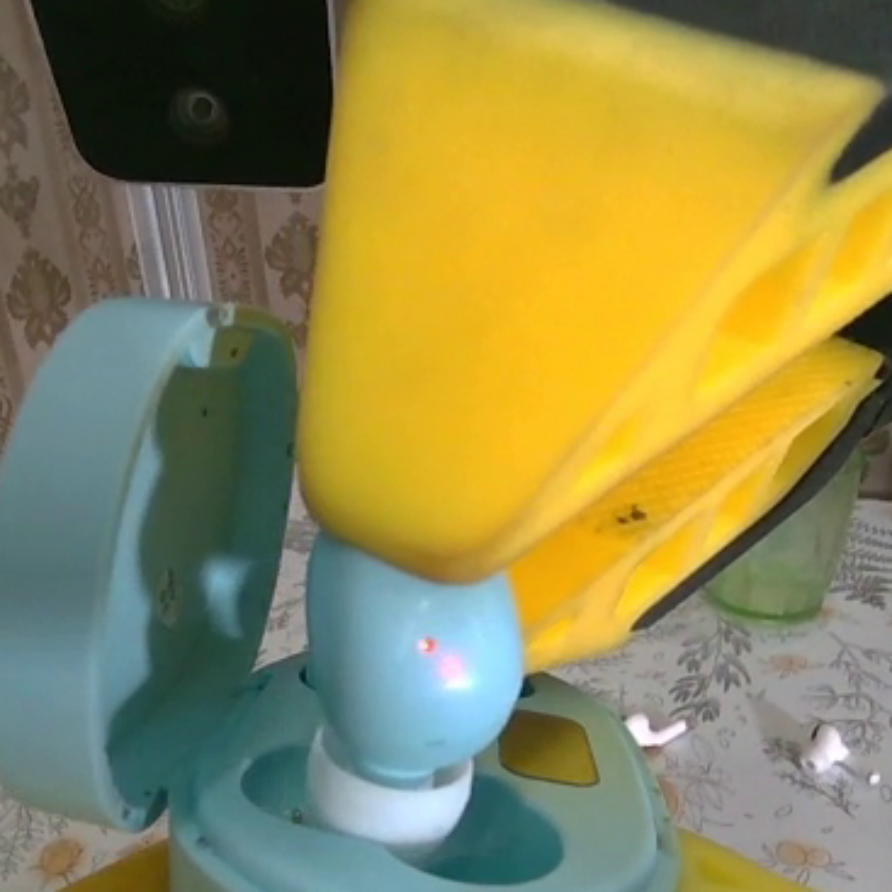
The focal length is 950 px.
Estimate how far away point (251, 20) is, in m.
0.129
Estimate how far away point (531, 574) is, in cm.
7.7
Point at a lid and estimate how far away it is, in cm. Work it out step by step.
Pixel: (142, 492)
Endpoints: (77, 818), (180, 304)
Span in pixels = sqrt((180 - 77)^2 + (818 - 304)^2) = 524 px
Actual span ≈ 4.1 cm
Distance = focal length * actual span / span in pixels = 950 * 4.1 / 524 = 7.4 cm
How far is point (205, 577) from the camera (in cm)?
9.0
